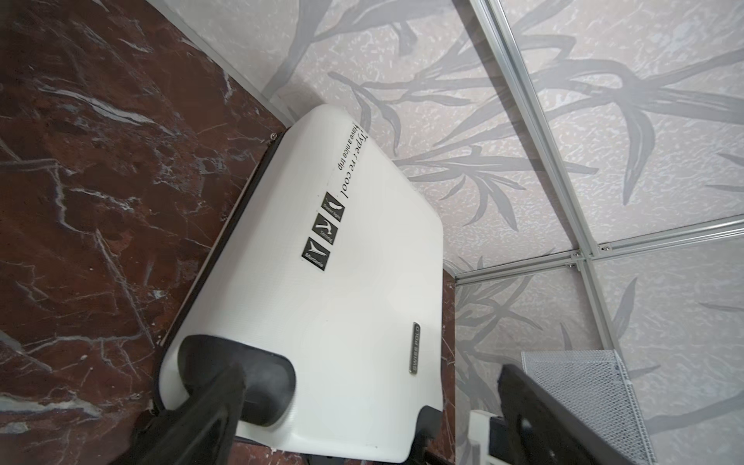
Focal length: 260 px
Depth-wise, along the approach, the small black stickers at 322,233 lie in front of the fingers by 169 mm.
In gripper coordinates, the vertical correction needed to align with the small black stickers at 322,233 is 30 mm down.
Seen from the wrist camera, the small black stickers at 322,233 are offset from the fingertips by 45 mm to the left.
